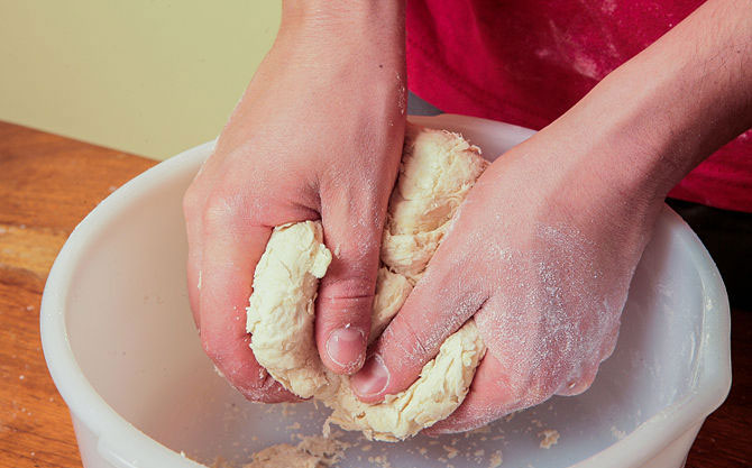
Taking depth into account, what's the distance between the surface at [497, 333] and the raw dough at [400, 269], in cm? Approximately 6.9 cm.
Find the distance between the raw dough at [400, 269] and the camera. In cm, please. It's 59.2 cm away.
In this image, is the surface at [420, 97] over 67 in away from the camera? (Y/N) N
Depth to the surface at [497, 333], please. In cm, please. About 54.7 cm.
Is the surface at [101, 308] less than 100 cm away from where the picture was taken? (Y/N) Y
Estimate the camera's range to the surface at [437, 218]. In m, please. It's about 0.599 m away.
